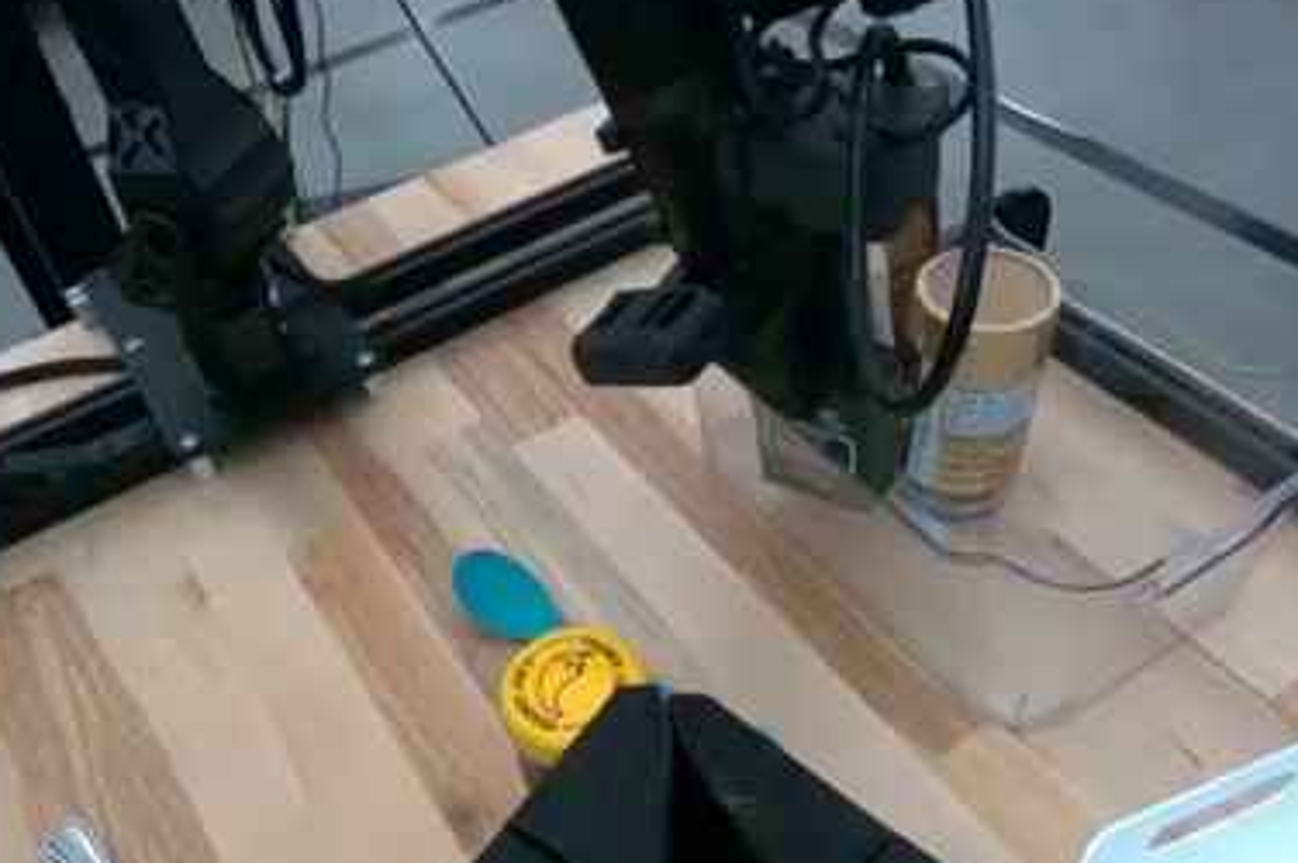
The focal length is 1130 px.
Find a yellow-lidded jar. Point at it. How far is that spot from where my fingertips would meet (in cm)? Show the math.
Where the fingertips would meet: pixel (673, 739), depth ≈ 10.9 cm
Yellow-lidded jar: pixel (574, 664), depth ≈ 37.2 cm
Ahead = object depth - fingertip depth = 37.2 - 10.9 = 26.3 cm
Right of the fingertips ≈ -0.7 cm
Down from the fingertips ≈ 2.0 cm
Distance = √(ahead² + right² + down²) = √(26.3² + (-0.7)² + 2.0²) = 26.4 cm
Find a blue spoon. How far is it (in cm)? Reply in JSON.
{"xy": [505, 598], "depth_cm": 52.6}
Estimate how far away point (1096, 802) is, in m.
0.435
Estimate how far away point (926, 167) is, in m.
0.393
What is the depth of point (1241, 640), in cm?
47.4
